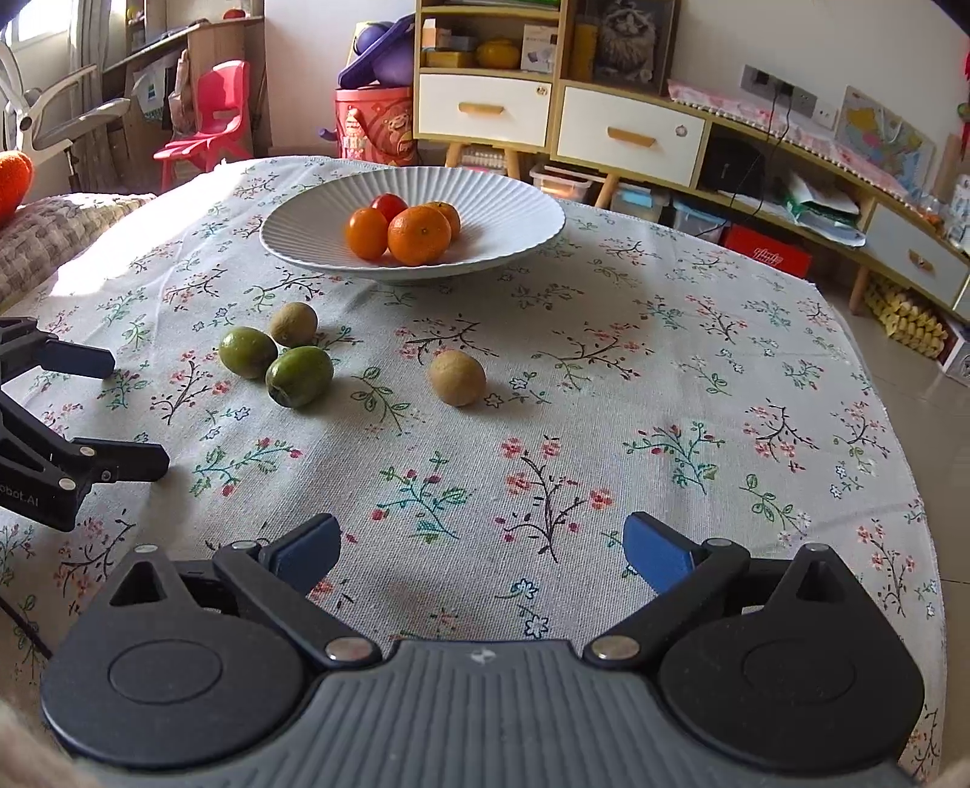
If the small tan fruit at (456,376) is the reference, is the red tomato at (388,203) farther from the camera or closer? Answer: farther
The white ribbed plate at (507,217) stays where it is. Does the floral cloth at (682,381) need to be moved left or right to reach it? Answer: left
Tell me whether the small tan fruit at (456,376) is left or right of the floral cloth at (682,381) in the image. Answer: left
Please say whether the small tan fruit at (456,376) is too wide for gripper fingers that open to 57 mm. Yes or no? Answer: No.
